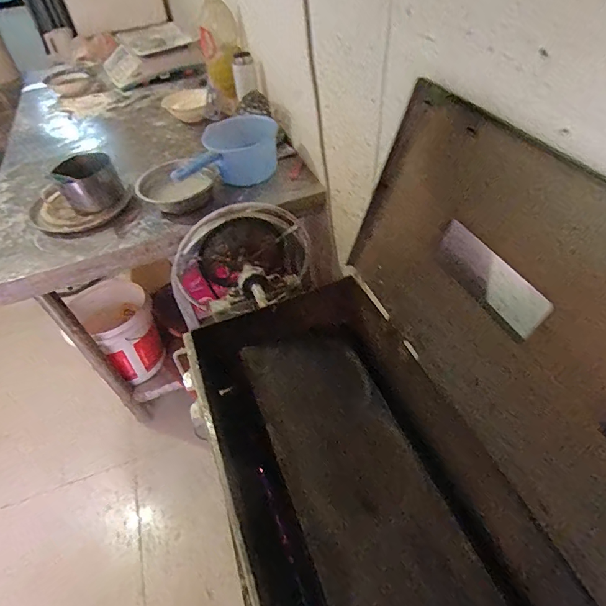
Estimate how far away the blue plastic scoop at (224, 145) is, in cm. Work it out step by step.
Edges: (172, 172), (275, 172)
Physical size ≈ 25.5 cm
Size in pixels = 275 - 172 = 103 px
Focal length ≈ 410 px
Distance from the camera = focal length * physical size / size in pixels = 410 * 25.5 / 103 = 101.5 cm
